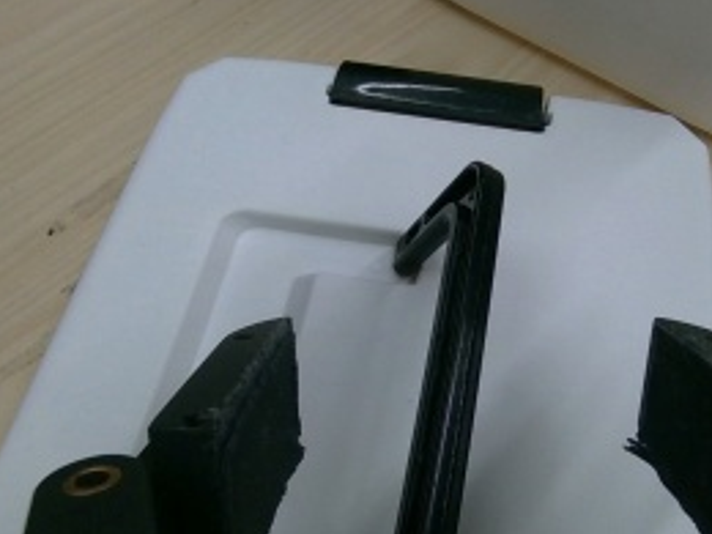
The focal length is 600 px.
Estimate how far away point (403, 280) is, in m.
0.166
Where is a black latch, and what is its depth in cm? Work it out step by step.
Pixel: (436, 97)
Edges: (334, 81), (545, 110)
Apparent size = √((545 − 334)² + (110 − 81)²) = 213 px
Real size ≈ 6.7 cm
Distance = focal length × real size ÷ apparent size = 600 × 6.7 ÷ 213 = 18.9 cm
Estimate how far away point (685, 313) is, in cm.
15.9
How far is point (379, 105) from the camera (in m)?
0.186
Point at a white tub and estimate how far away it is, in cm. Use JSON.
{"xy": [685, 45], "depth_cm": 19.0}
